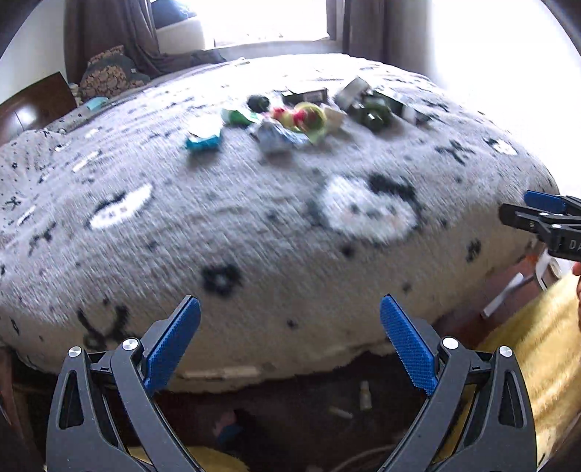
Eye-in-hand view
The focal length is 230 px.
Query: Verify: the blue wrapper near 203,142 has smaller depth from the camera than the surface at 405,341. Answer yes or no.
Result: No.
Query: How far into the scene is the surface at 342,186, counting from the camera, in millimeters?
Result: 189 mm.
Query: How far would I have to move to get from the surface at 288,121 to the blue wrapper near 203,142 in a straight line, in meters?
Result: 0.10 m.
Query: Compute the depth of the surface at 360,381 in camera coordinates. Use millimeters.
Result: 461 mm.
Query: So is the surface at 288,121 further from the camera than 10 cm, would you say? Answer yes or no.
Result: Yes.
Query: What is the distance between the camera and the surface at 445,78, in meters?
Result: 1.01 m.
